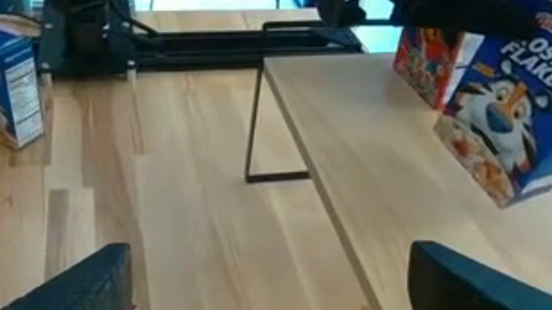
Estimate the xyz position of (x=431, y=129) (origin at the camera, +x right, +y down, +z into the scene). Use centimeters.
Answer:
(12.1, -2.0, 47.2)

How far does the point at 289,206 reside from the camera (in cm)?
60.0

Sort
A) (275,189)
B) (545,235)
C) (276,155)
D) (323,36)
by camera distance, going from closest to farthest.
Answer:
(545,235) → (275,189) → (276,155) → (323,36)

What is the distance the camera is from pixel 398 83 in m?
0.526

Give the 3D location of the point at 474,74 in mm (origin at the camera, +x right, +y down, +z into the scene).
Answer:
(118, -48, 360)

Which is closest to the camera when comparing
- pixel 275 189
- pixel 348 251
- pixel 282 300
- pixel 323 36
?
pixel 348 251

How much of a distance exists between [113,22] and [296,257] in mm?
426

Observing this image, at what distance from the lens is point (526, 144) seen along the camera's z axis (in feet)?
1.114

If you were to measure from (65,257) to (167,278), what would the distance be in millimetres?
96

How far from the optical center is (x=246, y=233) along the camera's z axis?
562 mm

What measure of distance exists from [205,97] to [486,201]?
41.7 centimetres

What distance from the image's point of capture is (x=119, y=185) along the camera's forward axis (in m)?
0.590

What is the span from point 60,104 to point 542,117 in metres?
0.547

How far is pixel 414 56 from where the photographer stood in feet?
1.676

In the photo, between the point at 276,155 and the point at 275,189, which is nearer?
the point at 275,189

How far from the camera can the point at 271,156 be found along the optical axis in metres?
0.659

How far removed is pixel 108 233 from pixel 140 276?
0.062m

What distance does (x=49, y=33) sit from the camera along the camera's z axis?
765 mm

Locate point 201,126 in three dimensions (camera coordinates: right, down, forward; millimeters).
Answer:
(-90, -34, 690)

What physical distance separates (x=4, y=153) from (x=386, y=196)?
422 millimetres

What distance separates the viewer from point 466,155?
1.245 ft

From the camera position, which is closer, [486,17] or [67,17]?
[486,17]

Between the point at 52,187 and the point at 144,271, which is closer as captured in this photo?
the point at 144,271
